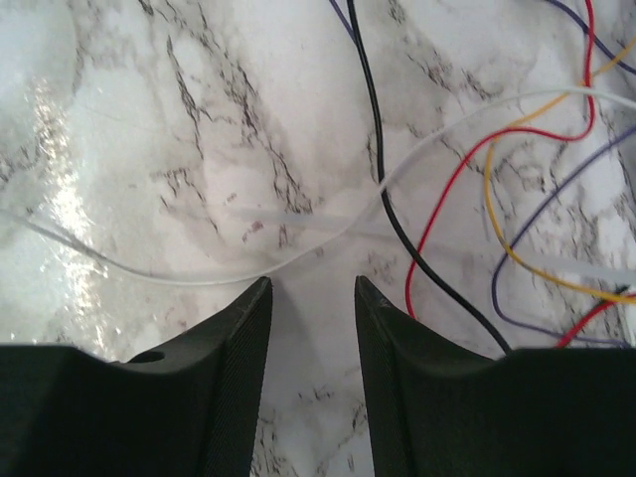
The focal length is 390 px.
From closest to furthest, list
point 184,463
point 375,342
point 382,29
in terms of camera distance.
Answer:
point 184,463
point 375,342
point 382,29

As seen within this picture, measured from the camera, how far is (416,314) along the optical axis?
6.55 inches

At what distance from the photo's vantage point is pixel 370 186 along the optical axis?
0.534ft

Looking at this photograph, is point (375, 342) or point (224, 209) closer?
point (375, 342)

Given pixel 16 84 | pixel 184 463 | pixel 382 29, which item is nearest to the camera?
pixel 184 463

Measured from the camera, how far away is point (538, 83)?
0.180m

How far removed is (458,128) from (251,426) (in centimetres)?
14.4

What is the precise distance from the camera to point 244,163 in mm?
152

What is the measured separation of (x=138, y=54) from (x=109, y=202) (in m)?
0.057

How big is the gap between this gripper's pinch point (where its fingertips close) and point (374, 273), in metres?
0.032

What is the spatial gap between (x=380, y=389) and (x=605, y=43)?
206mm

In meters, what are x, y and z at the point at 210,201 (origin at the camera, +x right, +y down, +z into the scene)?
(-0.042, -0.015, 0.149)

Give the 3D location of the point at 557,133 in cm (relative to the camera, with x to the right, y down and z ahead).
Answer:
(11.2, -5.0, 18.2)

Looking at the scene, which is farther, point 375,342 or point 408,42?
point 408,42

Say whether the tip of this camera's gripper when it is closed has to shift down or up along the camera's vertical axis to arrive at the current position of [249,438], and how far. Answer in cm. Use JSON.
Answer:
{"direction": "down", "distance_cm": 3.4}

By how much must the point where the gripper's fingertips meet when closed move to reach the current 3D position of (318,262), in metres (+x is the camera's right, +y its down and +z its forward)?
(0.005, -0.009, 0.009)

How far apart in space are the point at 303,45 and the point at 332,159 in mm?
48

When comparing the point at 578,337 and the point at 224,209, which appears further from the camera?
the point at 578,337

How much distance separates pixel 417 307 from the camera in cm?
16.6

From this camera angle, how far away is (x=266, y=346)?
0.428 ft

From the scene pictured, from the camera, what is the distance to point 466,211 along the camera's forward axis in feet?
0.564

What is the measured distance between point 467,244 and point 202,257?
112 mm

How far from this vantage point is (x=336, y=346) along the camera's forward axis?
0.159 m

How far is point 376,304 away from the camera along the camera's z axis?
0.367 ft

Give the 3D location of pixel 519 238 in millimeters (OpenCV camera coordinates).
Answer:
(91, -1, 177)

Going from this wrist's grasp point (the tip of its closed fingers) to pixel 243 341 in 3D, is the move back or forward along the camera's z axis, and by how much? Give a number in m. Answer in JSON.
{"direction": "back", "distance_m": 0.056}

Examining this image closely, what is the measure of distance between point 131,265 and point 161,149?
4.5 cm
